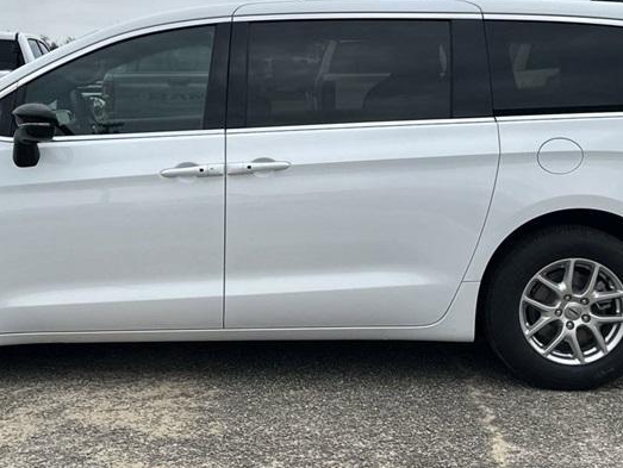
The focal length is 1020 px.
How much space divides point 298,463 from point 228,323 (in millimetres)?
945

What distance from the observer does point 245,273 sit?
469 centimetres

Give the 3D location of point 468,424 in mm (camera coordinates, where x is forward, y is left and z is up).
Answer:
(4453, -667, -812)

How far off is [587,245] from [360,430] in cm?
139

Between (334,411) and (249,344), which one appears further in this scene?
(249,344)

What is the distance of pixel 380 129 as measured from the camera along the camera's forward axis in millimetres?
4742

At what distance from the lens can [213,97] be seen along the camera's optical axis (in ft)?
15.5

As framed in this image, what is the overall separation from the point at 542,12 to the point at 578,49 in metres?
0.25

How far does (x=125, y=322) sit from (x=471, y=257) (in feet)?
5.32

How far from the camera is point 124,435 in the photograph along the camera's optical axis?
4217 mm

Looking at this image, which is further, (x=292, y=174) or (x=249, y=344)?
(x=249, y=344)

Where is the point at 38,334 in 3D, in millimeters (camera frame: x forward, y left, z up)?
(4668, 1265, -465)

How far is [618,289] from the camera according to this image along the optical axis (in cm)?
485

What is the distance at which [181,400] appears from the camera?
4665mm

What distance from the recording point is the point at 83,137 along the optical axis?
4641mm

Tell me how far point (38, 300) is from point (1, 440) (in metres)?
0.73

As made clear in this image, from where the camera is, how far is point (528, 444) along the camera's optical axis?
4.25 metres

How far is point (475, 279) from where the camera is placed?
15.8ft

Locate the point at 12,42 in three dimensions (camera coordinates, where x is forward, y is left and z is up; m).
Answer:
(12.52, 3.75, 2.41)

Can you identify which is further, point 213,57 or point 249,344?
point 249,344

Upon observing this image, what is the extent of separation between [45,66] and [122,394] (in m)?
1.58
